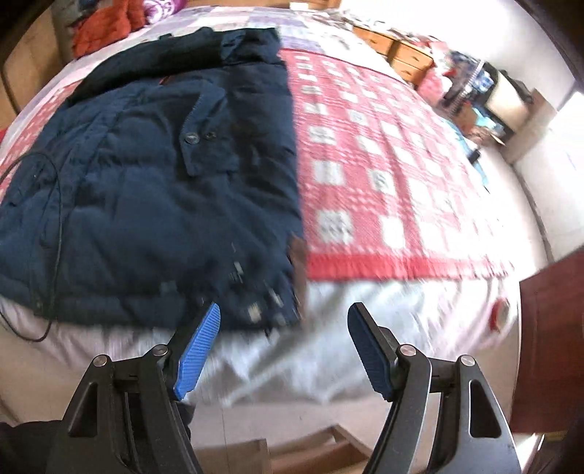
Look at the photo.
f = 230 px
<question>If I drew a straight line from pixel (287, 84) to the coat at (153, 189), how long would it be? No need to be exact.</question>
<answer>Close to 0.28 m.</answer>
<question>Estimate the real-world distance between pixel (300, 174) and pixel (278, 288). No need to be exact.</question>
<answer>Close to 0.16 m.</answer>
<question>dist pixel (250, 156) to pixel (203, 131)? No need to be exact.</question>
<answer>roughly 0.08 m</answer>
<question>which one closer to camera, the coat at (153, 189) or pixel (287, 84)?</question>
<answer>The coat at (153, 189) sits closer.</answer>
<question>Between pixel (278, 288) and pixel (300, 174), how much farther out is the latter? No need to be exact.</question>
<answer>About 0.11 m.</answer>
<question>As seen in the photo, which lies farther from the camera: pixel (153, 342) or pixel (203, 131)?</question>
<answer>My answer is pixel (203, 131).</answer>
